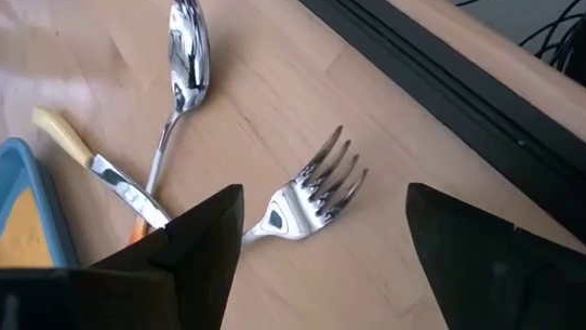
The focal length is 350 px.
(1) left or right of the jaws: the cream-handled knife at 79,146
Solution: Left
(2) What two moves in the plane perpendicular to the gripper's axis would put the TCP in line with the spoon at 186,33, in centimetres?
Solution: 6.4 cm left / 4.3 cm up
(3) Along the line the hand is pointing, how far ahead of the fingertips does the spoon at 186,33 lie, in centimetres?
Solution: 9.1 cm
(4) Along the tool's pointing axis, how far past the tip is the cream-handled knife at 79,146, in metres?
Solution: 0.151 m
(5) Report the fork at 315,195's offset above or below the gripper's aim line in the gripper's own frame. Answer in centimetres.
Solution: 2.1 cm down
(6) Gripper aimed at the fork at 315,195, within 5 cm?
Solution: Yes
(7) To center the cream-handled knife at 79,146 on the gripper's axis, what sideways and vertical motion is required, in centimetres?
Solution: 17.3 cm left / 4.5 cm down
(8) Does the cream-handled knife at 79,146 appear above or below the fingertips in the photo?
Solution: Above
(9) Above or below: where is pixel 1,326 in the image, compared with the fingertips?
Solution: Below
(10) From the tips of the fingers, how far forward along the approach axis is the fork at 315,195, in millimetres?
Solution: 37 mm
